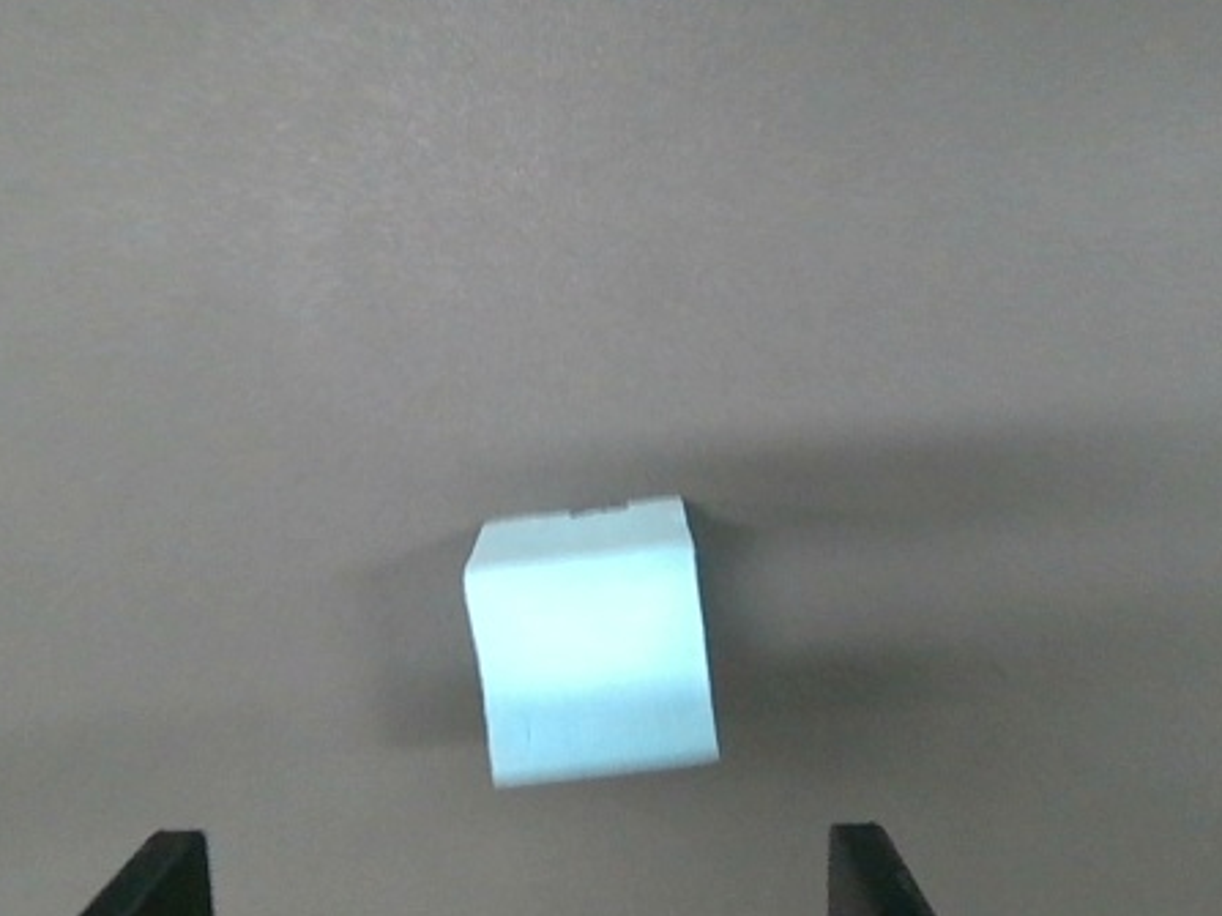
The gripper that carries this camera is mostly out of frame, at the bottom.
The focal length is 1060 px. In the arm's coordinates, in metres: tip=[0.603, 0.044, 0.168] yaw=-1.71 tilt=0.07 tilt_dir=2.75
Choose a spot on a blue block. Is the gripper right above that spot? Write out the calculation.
Blue block: at (586, 613)
Where the gripper would land: (559, 664)
Error right in the picture ≈ 0.007 m
Error up in the picture ≈ 0.013 m
Picture right, in the arm's axes = (cos(yaw), sin(yaw)) = (cos(-1.71), sin(-1.71)) = (-0.139, -0.990)
Picture up, in the arm's axes = (-sin(yaw), cos(yaw)) = (0.990, -0.139)
Move = error right · picture right + error up · picture up = 0.007 · (-0.139, -0.990) + 0.013 · (0.990, -0.139) = (0.012, -0.009) m
Target = tip + move = (0.603, 0.044) + (0.012, -0.009) = (0.615, 0.035) m
Distance to move = √(0.012² + (-0.009)²) = 0.015 m
Lined up (within 0.02 m)? 0.015 < 0.02, so yes
